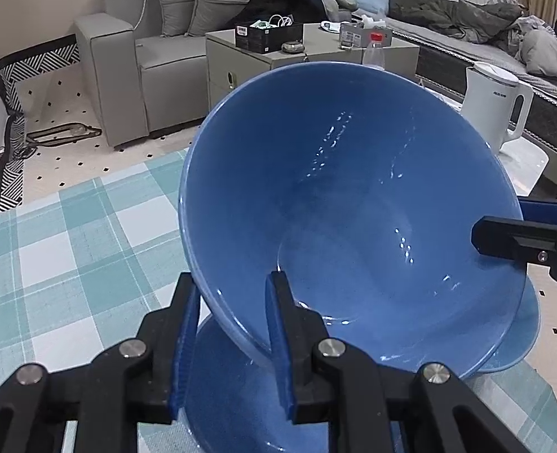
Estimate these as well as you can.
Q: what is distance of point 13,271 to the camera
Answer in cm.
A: That's 34.3 cm.
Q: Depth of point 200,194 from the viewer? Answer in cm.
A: Depth: 13.8 cm.
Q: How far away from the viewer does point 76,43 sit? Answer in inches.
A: I'd say 59.5 in.
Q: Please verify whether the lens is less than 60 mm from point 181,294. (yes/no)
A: No
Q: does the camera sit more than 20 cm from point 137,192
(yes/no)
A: Yes
